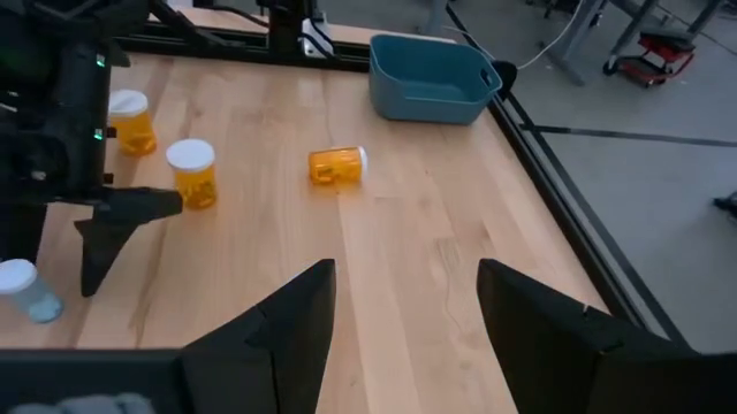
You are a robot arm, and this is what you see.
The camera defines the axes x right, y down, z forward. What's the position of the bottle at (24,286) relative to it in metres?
(-0.254, 0.058, 0.271)
